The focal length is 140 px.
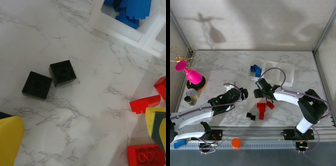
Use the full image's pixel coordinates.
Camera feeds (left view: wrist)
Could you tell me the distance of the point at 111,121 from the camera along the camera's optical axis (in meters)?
0.23

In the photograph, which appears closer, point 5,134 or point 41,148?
point 5,134

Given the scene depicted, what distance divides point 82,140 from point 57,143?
0.126ft

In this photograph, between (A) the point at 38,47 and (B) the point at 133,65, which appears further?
(B) the point at 133,65

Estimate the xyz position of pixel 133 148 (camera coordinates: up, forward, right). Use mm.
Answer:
(-106, 214, 81)

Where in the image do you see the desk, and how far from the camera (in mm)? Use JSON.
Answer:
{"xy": [84, 131], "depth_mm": 213}

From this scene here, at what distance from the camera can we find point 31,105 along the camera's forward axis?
198mm

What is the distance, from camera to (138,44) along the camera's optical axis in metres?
0.26

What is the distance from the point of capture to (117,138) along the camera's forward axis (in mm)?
229

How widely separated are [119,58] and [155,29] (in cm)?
8.5

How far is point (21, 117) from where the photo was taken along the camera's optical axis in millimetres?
190

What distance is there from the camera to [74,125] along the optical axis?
8.30 inches

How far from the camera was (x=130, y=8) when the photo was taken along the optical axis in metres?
0.25

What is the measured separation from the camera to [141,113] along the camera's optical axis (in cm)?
26.0

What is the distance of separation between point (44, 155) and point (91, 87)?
0.408 ft

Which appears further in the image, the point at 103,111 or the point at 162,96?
the point at 162,96

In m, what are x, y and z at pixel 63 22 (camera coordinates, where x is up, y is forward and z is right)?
(0.112, 0.254, -0.036)

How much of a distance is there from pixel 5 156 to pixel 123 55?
0.861 feet
